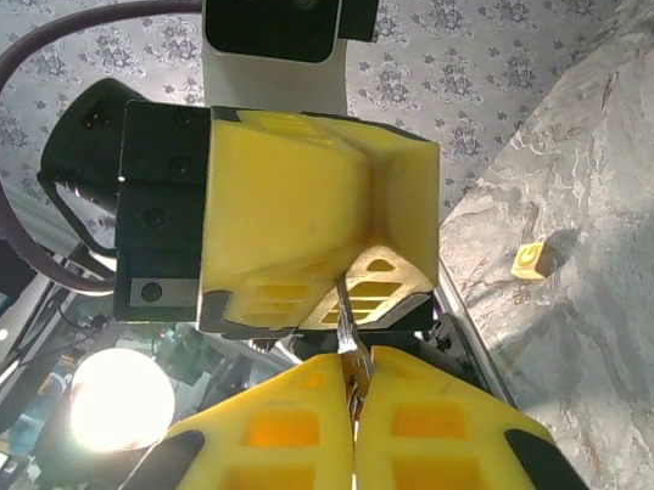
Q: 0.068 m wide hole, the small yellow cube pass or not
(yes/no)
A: yes
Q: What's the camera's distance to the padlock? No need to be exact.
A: approx. 0.08 m
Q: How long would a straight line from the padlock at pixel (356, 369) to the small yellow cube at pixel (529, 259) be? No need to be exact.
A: approx. 0.37 m
